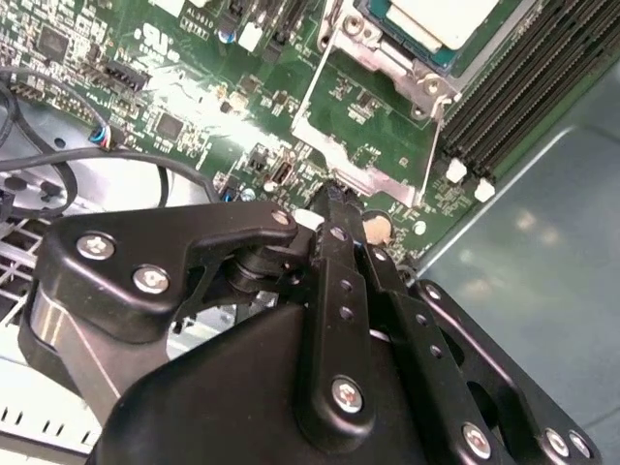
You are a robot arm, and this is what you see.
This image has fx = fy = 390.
[request] What distance is the point at x=534, y=308 from the camera at?
[reply] around 8.3in
[request] What distance is the point at x=145, y=60 from the camera at?
[reply] around 6.8in
[request] What distance is the point at x=476, y=64 from the camera at?
[reply] around 6.9in
[request] What distance is the point at x=52, y=232 from the camera at?
[reply] around 2.7in
[request] What distance is the point at x=299, y=345 from the camera at?
[reply] around 3.0in
[request] What distance is the point at x=353, y=35 from the camera at?
[reply] around 6.5in
[request] Between the point at x=266, y=122 and the point at x=476, y=64, what's the distance?
[reply] around 4.0in
